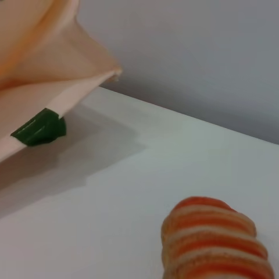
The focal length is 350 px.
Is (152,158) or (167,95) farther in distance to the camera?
(167,95)

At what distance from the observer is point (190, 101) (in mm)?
468

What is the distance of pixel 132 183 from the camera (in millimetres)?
320

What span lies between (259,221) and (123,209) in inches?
4.24

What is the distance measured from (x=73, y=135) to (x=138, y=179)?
0.378 ft

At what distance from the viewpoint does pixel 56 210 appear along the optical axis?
11.63 inches

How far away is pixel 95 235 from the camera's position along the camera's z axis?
0.878ft

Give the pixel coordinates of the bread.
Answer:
[215,239]

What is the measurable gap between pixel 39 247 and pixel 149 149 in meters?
0.15

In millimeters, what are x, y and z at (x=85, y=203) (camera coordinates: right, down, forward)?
(-45, 54, 300)

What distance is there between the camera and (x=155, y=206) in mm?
291

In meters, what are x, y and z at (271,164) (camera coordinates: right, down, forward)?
(0.126, 0.024, 0.333)

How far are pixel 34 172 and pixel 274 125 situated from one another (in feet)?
0.88

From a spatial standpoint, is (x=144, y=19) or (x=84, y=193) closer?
(x=84, y=193)

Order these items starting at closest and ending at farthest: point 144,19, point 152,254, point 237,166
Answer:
point 152,254 → point 237,166 → point 144,19

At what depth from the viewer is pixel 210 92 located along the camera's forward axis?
44.0 centimetres

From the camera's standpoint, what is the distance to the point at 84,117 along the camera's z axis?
0.44 metres

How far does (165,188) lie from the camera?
1.020ft
